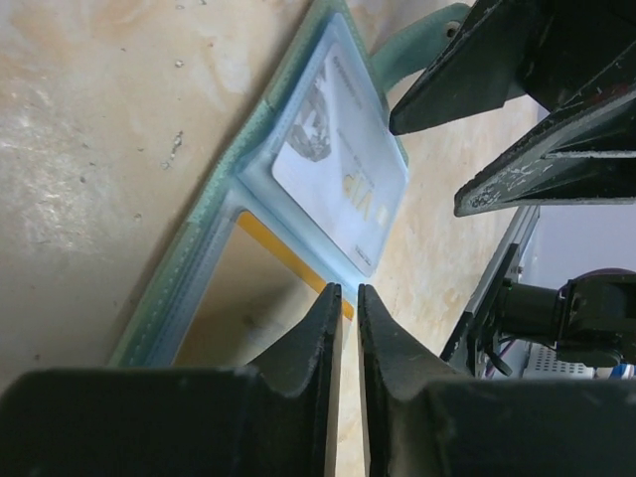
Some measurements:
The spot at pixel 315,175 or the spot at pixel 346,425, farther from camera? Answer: The more distant is the spot at pixel 346,425.
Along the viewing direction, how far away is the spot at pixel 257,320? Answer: It's roughly 0.144 m from the lens.
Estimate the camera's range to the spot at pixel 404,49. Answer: 0.192 m or so.
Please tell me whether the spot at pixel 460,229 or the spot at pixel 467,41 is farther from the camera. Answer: The spot at pixel 460,229 is further.
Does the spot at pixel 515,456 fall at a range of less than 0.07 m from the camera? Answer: yes
